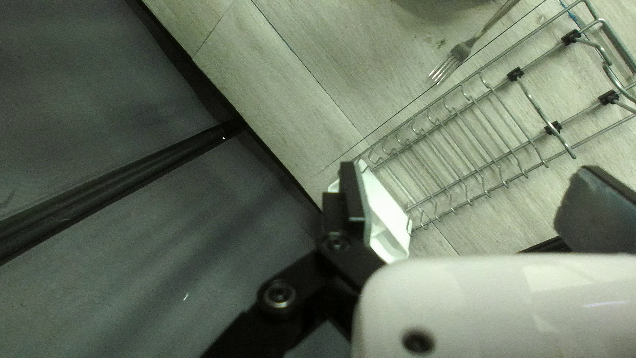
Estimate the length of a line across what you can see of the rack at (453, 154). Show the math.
Actual size ~ 16.5 cm
Edge pixels: (471, 74), (537, 168)
Size in the image = sqrt((537 - 471)**2 + (168 - 74)**2) = 115 px
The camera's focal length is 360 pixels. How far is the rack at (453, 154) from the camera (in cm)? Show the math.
Depth = focal length * actual size / size in the image = 360 * 16.5 / 115 = 51.7 cm
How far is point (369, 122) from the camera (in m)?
0.579
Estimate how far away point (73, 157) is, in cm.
47.7
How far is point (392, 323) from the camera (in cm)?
6.9
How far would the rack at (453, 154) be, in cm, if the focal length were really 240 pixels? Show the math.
Depth = focal length * actual size / size in the image = 240 * 16.5 / 115 = 34.4 cm
